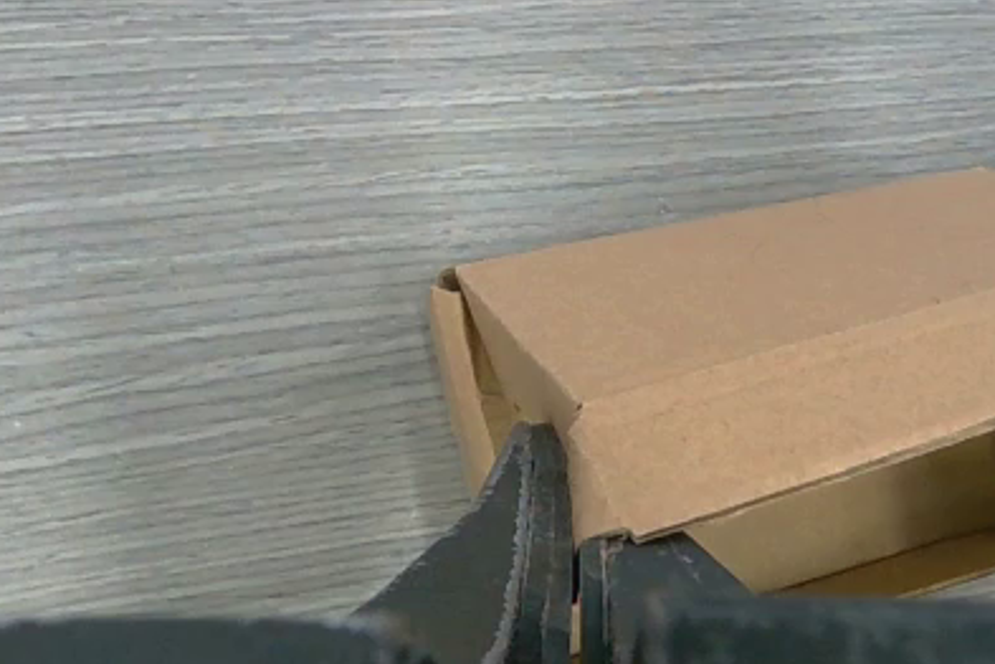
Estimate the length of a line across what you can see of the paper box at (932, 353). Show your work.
Real size ≈ 8.7 cm
Endpoints: (900, 184), (974, 572)
Size in pixels = √((974 - 900)² + (572 - 184)²) = 395 px
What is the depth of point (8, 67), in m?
0.202
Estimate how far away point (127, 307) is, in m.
0.201
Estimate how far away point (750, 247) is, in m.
0.189
